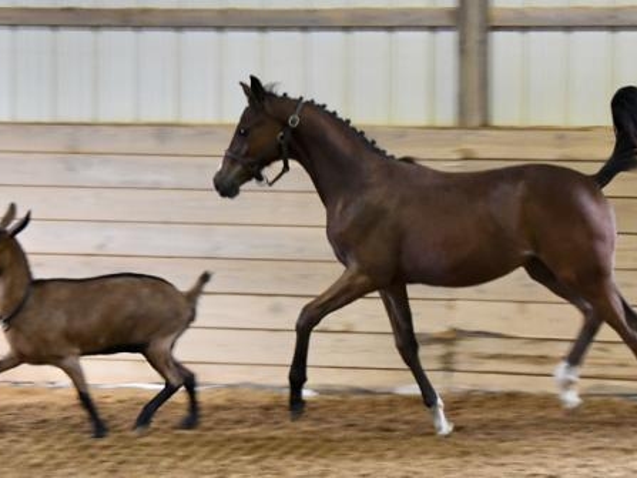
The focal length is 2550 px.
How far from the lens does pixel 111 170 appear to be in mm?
14837

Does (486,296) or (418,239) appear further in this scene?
(486,296)

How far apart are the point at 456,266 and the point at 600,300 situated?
0.80 meters

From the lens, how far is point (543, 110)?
14507mm

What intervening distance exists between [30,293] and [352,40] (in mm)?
3588

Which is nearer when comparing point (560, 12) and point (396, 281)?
point (396, 281)

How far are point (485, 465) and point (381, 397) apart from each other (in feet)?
11.7

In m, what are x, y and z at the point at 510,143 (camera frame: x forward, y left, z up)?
(14.20, -1.07, 0.53)

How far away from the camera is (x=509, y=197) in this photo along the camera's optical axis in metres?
11.8

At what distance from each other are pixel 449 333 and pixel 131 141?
2209mm

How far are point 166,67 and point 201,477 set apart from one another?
5.35 meters

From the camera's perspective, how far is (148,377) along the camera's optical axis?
1472 centimetres

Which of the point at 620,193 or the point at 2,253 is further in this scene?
the point at 620,193

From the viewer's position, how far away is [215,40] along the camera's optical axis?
49.4 ft

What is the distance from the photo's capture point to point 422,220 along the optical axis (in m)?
12.0

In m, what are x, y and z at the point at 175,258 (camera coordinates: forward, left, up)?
(14.73, 0.82, -0.12)

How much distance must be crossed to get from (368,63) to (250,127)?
102 inches

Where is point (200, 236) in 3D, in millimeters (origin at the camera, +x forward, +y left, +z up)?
(14700, 683, 16)

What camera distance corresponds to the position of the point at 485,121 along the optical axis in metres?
14.5

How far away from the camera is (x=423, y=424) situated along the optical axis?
12684 mm

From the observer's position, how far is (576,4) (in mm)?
14350
